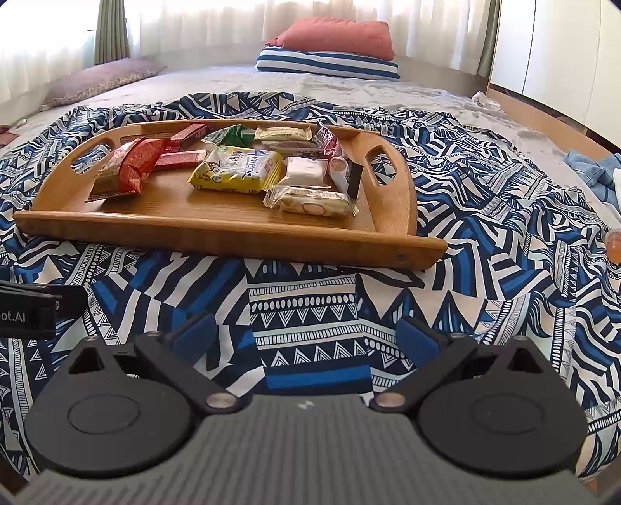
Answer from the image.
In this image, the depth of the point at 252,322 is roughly 15 cm.
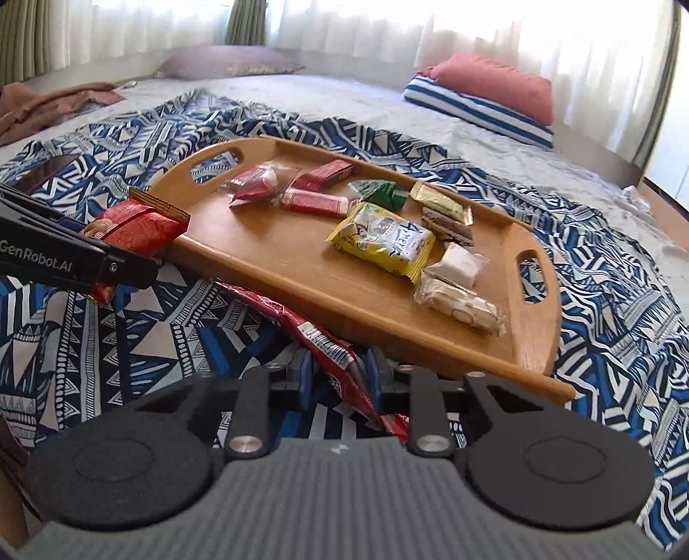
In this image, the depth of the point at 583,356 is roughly 21 cm.
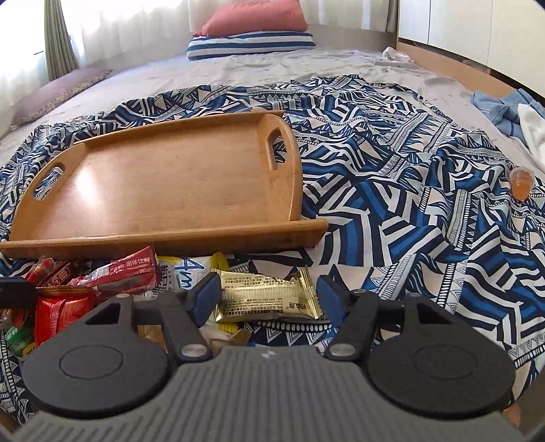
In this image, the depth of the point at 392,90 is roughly 53 cm.
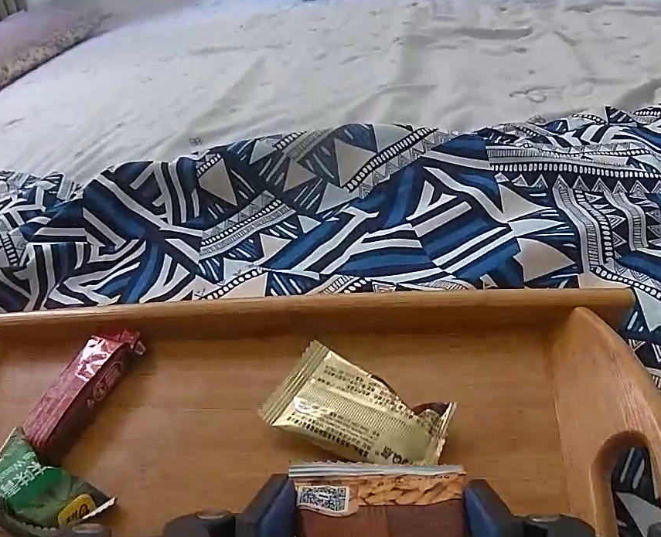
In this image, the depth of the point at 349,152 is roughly 39 cm.
